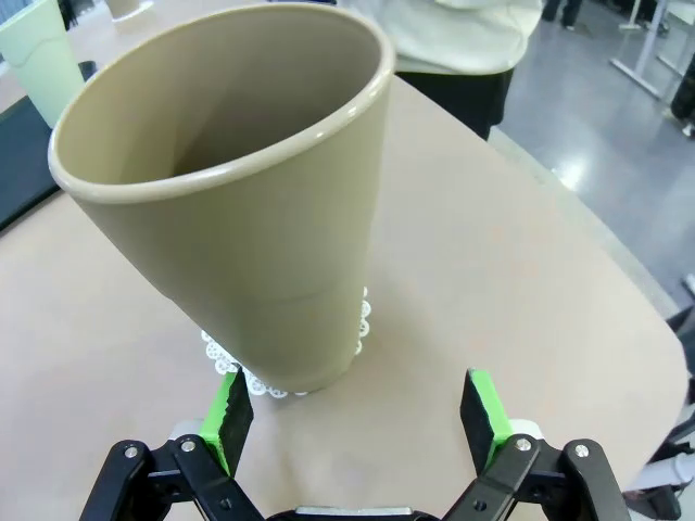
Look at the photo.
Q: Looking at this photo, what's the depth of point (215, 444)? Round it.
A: Close to 10 centimeters.
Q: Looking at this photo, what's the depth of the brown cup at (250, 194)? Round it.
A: Close to 6 centimeters.
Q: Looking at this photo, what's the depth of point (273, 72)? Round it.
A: Close to 11 centimeters.
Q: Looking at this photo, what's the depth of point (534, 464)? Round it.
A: Close to 8 centimeters.
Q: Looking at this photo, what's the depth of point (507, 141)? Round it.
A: Close to 162 centimeters.
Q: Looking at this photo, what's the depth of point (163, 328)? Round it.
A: Close to 22 centimeters.
